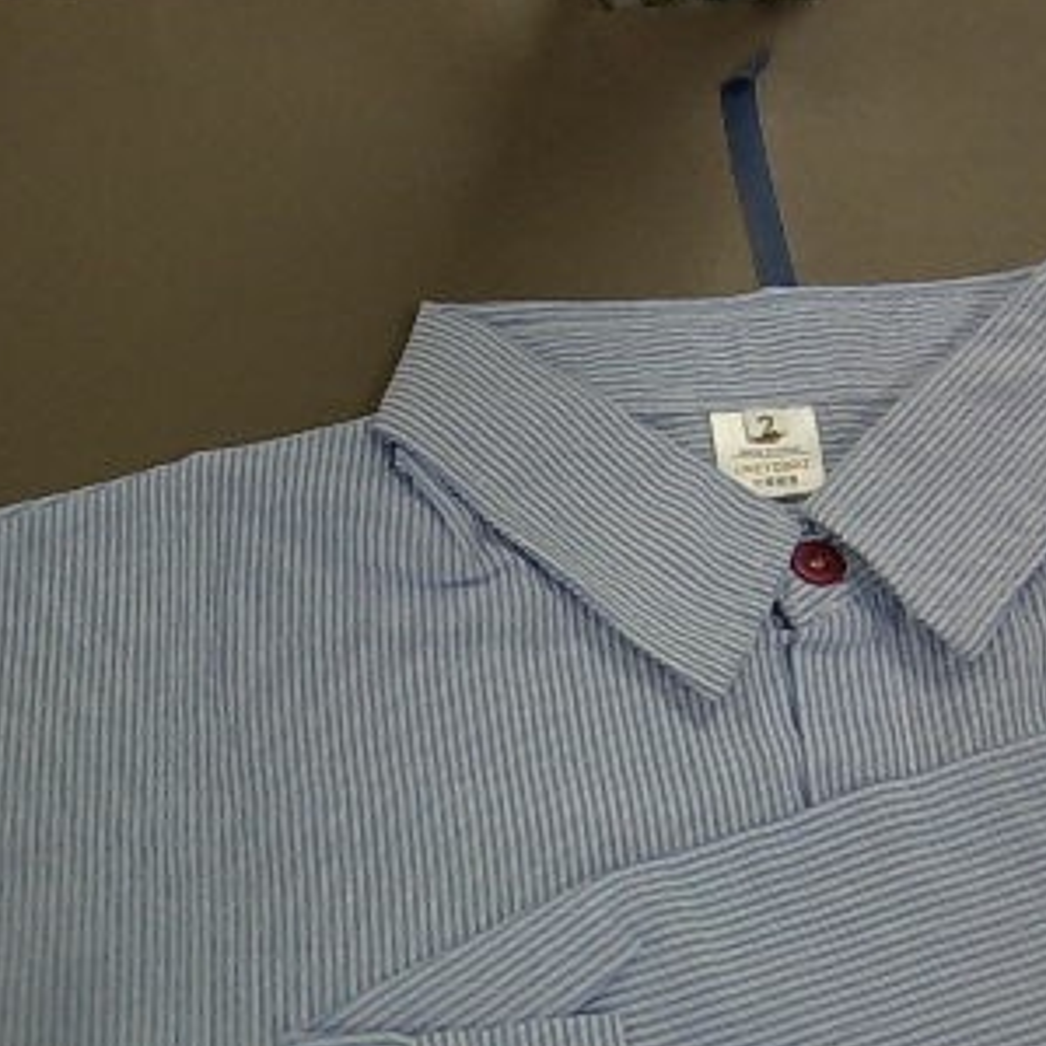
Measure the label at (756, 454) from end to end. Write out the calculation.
True size ≈ 2.5 cm
Edges: (718, 458), (819, 449)
Size in pixels = √((819 − 718)² + (458 − 449)²) = 101 px
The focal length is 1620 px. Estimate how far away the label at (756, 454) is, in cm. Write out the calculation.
Distance = focal length × true size ÷ size in pixels = 1620 × 2.5 ÷ 101 = 40.1 cm
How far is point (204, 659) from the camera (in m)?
0.367
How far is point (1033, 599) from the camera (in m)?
0.377
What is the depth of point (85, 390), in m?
0.401
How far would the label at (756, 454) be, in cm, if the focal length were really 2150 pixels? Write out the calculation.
Distance = focal length × true size ÷ size in pixels = 2150 × 2.5 ÷ 101 = 53.2 cm
